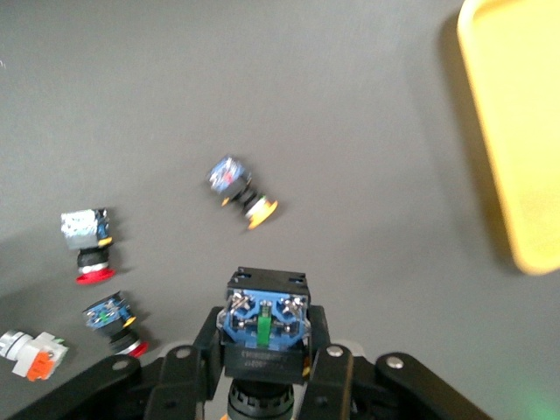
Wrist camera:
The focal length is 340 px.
[request] please estimate depth for the yellow button at x=262, y=213
A. 57 centimetres B. 37 centimetres
[reply] B
[request] What depth does the camera see point x=388, y=320 at?
A. 185 centimetres B. 386 centimetres C. 89 centimetres D. 43 centimetres
[reply] D
[request] Not the pixel distance, the real one: how far is the yellow button at x=262, y=213 from point x=465, y=175?
A. 25 centimetres B. 17 centimetres
[reply] A
[request] How far into the scene is point x=239, y=82, counting from the camera?
A. 37 centimetres B. 75 centimetres
[reply] A
[request] how far is point x=343, y=327 from point x=433, y=61 in real life
A. 33 centimetres B. 19 centimetres
[reply] A
[request] Camera distance of point x=465, y=175?
A. 76 centimetres B. 144 centimetres C. 272 centimetres D. 40 centimetres
[reply] D
